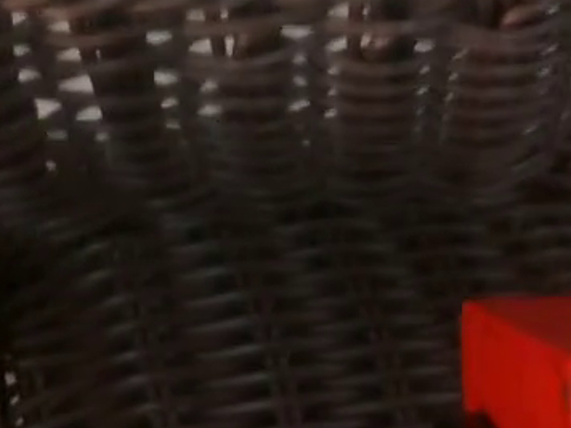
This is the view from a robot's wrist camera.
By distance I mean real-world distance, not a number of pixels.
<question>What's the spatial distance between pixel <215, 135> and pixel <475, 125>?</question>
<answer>Close to 5.1 cm.</answer>
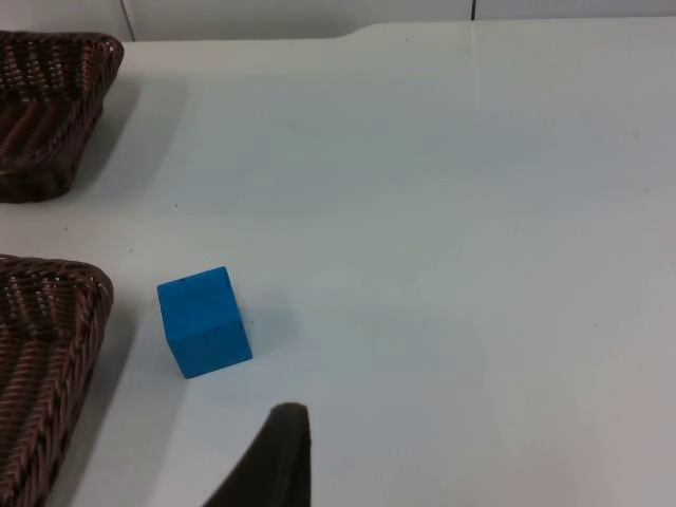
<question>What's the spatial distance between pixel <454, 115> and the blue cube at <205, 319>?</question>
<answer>Close to 33.1 cm.</answer>
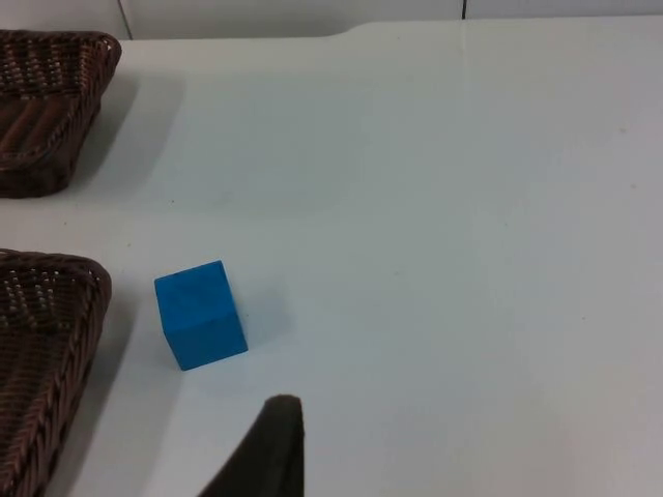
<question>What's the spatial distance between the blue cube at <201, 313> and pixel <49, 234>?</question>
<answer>Close to 20.6 cm.</answer>
